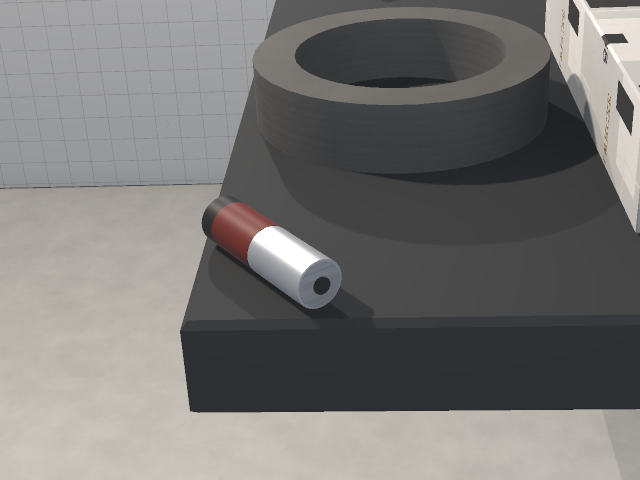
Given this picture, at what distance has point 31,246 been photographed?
7.021 ft

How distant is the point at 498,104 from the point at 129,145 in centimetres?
200.2

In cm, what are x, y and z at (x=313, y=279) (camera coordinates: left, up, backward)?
(0.2, -1.0, -29.1)

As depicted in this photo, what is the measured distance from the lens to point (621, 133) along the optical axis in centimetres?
33.8

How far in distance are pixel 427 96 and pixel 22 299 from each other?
1.71 m

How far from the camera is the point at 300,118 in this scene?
0.37 meters

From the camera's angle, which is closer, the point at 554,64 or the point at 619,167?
the point at 619,167

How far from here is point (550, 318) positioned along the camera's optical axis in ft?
0.94

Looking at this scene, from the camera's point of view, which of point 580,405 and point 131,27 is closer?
point 580,405

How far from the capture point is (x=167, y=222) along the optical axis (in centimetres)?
220.2

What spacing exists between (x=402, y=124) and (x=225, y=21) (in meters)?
1.87

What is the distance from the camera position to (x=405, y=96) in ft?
1.19

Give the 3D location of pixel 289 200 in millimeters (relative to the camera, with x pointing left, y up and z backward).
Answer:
(10, 12, -354)

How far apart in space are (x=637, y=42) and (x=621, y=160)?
0.140 feet

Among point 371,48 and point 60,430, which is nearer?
point 371,48

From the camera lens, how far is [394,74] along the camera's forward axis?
44.7 cm

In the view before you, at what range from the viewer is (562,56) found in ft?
1.44
